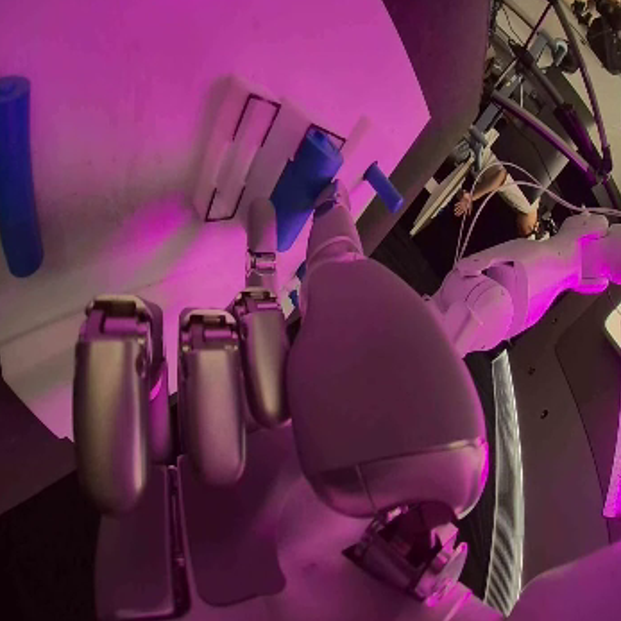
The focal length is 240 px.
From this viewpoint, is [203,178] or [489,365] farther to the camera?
[489,365]

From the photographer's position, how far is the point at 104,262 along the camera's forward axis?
0.088 m

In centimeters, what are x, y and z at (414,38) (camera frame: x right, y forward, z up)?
(7.8, 12.0, 15.5)

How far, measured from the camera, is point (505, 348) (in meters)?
2.440

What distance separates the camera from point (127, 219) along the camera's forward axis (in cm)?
8.4

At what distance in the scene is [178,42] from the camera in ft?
0.164

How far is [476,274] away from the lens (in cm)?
28.9

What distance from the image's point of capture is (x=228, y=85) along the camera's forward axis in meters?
0.074

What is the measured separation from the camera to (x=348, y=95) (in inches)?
4.95

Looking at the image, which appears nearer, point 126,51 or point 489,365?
point 126,51

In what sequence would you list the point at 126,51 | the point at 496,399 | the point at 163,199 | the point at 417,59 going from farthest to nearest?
the point at 496,399 > the point at 417,59 > the point at 163,199 > the point at 126,51

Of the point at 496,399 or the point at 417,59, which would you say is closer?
the point at 417,59

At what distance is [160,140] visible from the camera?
71 millimetres

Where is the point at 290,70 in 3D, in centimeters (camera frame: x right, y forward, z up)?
(-0.8, 8.8, 8.8)

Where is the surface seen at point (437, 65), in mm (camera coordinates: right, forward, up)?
(128, 166, 187)

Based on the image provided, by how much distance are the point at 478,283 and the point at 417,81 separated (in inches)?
8.50

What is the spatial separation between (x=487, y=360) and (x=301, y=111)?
3.257 metres

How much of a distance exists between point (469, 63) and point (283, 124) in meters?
0.313

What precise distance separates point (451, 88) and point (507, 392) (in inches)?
109.93

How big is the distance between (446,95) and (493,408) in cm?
271.5

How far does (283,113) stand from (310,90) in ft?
0.103

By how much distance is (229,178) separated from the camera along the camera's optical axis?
9.9 centimetres

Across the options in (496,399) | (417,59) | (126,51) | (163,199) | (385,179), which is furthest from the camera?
(496,399)
